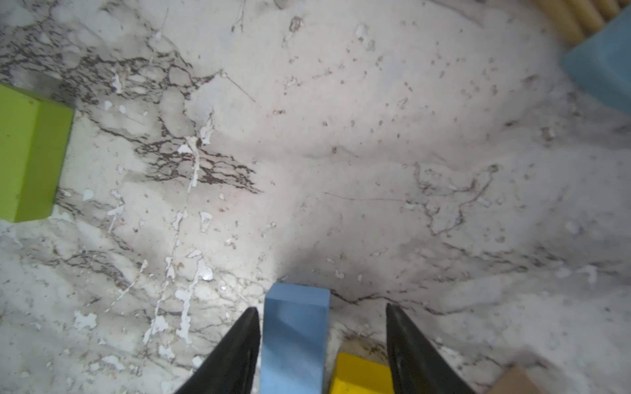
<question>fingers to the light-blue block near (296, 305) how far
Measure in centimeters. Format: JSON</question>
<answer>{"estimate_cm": 1}</answer>
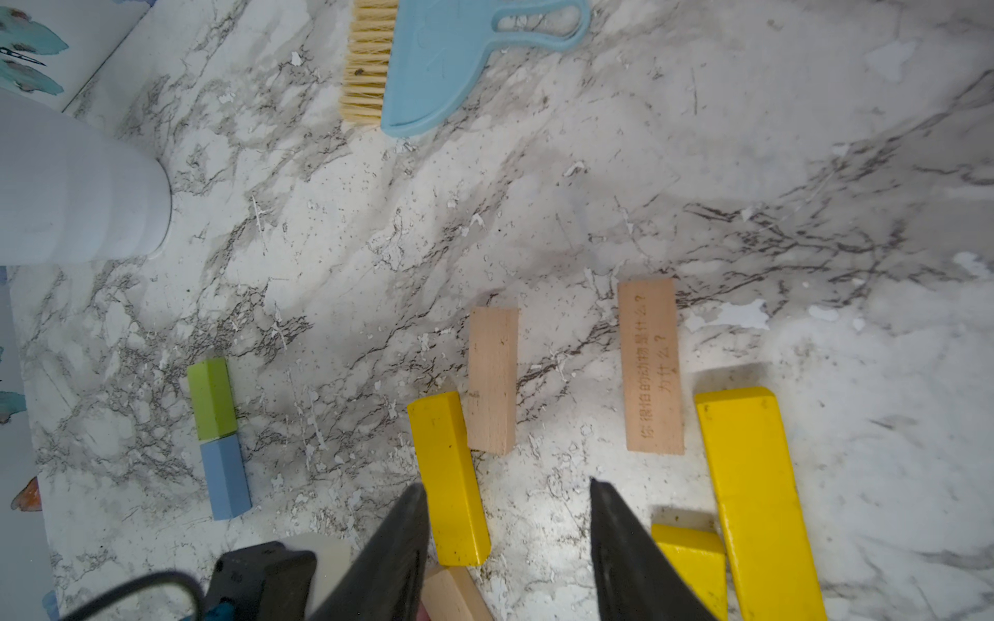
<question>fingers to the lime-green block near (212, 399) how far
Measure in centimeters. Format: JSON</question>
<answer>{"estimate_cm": 30}</answer>
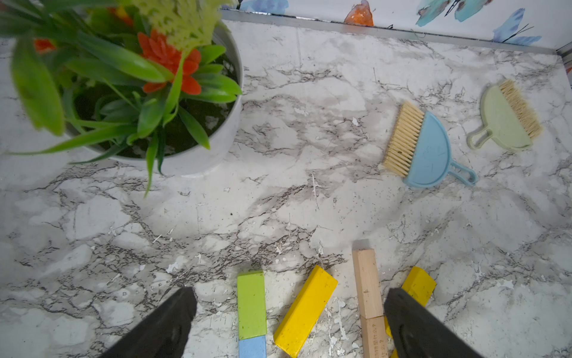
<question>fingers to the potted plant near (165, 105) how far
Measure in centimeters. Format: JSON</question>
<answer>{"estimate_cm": 11}</answer>
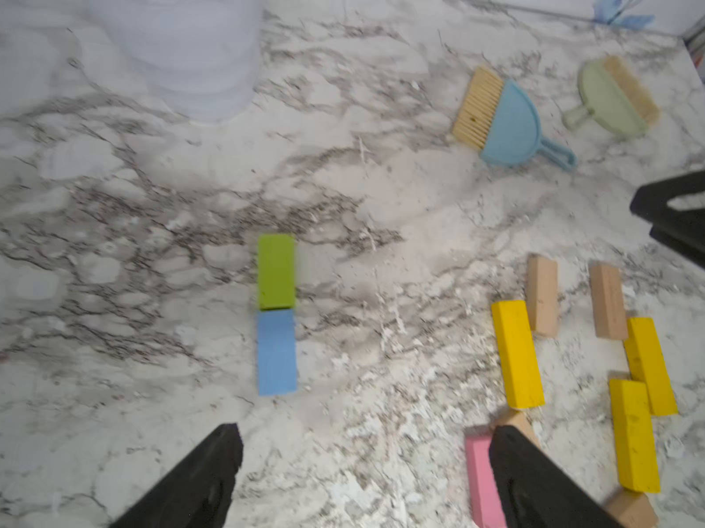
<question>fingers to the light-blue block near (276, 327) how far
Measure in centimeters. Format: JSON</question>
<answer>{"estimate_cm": 16}</answer>
